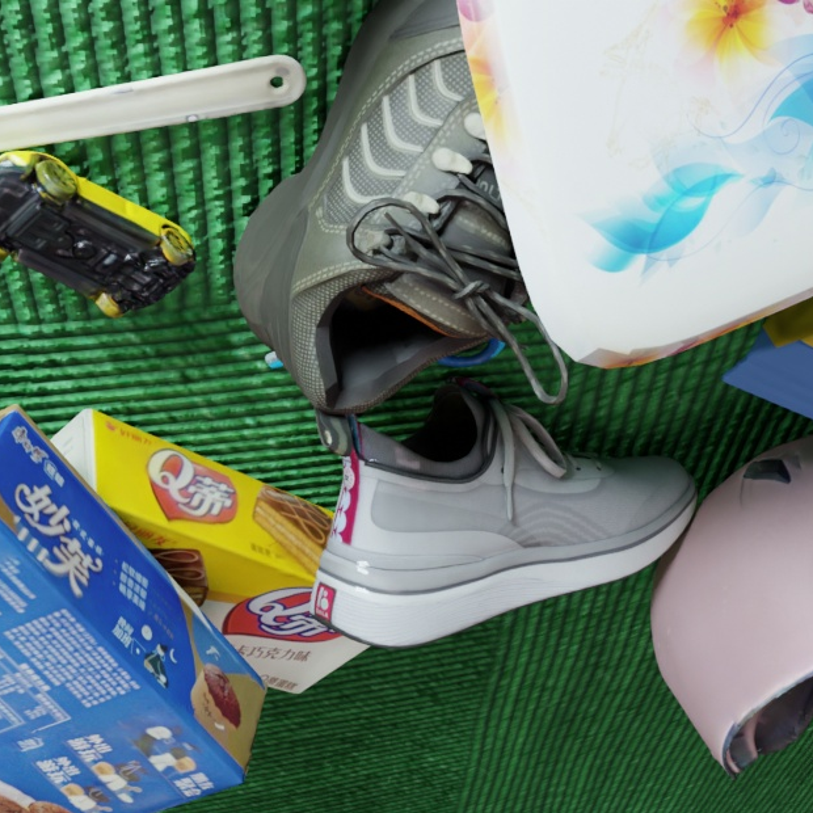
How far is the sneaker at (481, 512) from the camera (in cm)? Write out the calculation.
Edges: (312, 612), (695, 485)
Real size across the line of sight ≈ 22.9 cm
Size in the image = √((695 − 312)² + (612 − 485)²) = 404 px
Focal length ≈ 1200 px
Depth = focal length × real size ÷ size in the image = 1200 × 22.9 ÷ 404 = 68.0 cm
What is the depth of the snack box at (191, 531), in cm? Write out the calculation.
Edges: (83, 409), (323, 678)
Real size across the line of sight ≈ 20.6 cm
Size in the image = √((323 − 83)² + (678 − 409)²) = 361 px
Depth = focal length × real size ÷ size in the image = 1200 × 20.6 ÷ 361 = 68.5 cm
